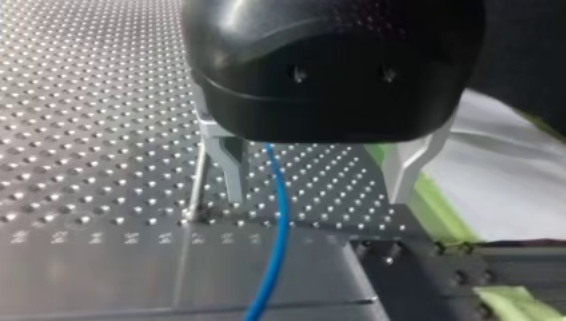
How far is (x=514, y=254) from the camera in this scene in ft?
1.18

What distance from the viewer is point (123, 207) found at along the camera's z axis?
0.893 feet

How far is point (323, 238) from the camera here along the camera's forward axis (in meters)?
0.30

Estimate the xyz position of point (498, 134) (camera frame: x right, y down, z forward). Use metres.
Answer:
(0.319, -0.058, 0.615)

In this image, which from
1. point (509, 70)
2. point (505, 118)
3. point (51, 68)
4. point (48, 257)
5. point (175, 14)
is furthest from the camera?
point (509, 70)

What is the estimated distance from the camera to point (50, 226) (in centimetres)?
24.3

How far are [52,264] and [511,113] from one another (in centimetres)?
76.6

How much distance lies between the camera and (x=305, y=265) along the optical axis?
27.4 cm

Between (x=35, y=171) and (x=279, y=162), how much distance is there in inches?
7.45

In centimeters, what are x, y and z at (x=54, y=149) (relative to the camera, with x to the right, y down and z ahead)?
(-17.3, -1.8, 30.1)

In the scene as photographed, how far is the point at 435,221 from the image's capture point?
0.36 metres

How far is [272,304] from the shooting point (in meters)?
0.24

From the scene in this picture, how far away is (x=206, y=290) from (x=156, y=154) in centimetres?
13.9

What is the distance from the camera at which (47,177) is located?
276mm

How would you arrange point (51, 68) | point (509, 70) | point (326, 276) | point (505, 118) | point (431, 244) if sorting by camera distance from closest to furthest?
1. point (326, 276)
2. point (431, 244)
3. point (51, 68)
4. point (505, 118)
5. point (509, 70)

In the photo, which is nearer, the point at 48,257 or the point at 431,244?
the point at 48,257

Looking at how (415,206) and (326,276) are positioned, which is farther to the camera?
(415,206)

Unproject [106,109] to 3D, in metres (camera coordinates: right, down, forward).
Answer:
(-0.163, -0.057, 0.365)

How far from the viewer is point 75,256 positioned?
23.1 cm

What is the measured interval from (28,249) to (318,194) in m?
0.21

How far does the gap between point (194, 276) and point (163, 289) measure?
0.02 m

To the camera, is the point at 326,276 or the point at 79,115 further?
the point at 79,115

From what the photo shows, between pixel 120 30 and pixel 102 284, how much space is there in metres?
0.41
